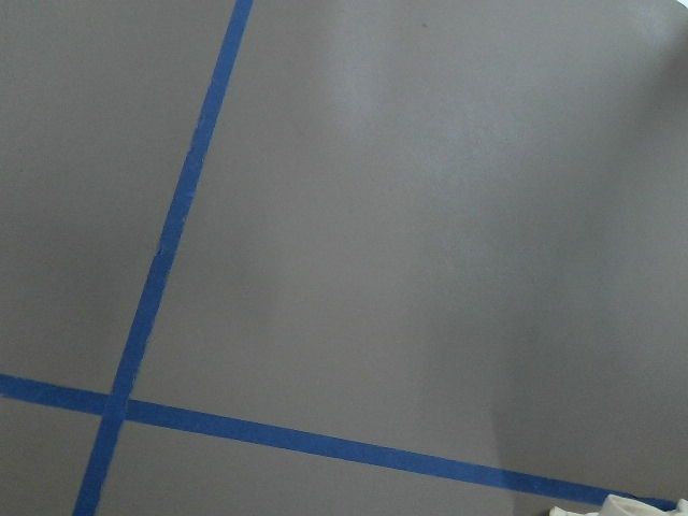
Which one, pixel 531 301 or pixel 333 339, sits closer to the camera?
pixel 333 339

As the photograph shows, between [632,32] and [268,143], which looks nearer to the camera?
[268,143]

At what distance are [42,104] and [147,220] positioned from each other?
0.277 ft

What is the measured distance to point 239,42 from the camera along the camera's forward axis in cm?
30.6

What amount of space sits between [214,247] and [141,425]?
0.095m

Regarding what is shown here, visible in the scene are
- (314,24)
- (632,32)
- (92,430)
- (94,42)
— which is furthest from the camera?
(632,32)

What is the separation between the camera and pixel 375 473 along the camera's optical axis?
26.4 centimetres

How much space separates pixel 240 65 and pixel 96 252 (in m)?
0.139

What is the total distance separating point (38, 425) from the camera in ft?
0.752

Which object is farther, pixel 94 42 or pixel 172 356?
pixel 94 42

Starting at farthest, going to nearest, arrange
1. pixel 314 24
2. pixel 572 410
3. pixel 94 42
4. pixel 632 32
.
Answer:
pixel 632 32 → pixel 314 24 → pixel 572 410 → pixel 94 42

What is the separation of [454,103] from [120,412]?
10.75 inches

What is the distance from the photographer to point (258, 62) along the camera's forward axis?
0.306 metres

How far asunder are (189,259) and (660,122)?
366mm

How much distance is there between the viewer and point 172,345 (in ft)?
0.830

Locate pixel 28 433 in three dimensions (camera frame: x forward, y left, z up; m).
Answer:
(0.227, 0.144, -0.079)

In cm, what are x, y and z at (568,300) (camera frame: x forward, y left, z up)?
(32.3, -14.4, -2.6)

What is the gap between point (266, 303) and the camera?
0.889 feet

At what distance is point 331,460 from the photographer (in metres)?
0.260

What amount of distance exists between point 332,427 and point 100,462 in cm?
11.2

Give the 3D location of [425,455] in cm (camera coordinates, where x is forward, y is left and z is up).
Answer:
(27.3, -4.4, -10.6)

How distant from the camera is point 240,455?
249 mm

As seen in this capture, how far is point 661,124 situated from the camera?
38.7 centimetres
